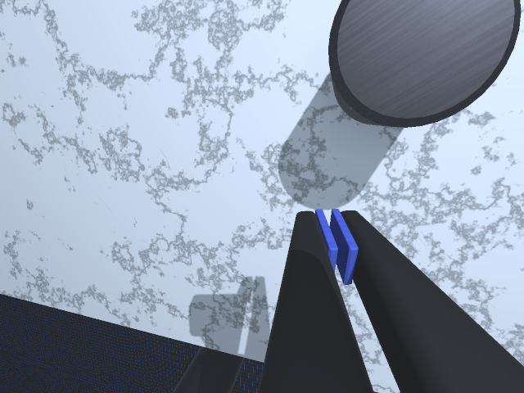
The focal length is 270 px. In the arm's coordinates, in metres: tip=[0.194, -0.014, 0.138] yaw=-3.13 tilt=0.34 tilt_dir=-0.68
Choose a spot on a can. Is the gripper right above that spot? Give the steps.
Can: at (417, 56)
Where the gripper would land: (333, 159)
Offset right in the picture ≈ 0.034 m
Offset up in the picture ≈ 0.059 m
Picture right, in the arm's axes = (cos(yaw), sin(yaw)) = (cos(-3.13), sin(-3.13)) = (-1.000, -0.012)
Picture up, in the arm's axes = (-sin(yaw), cos(yaw)) = (0.012, -1.000)
Move = offset right · picture right + offset up · picture up = 0.034 · (-1.000, -0.012) + 0.059 · (0.012, -1.000) = (-0.033, -0.059) m
Goal = tip + move = (0.194, -0.014) + (-0.033, -0.059) = (0.161, -0.073) m
Length of the move = √((-0.033)² + (-0.059)²) = 0.068 m
Lined up (within 0.02 m)? 0.068 ≥ 0.02, so no
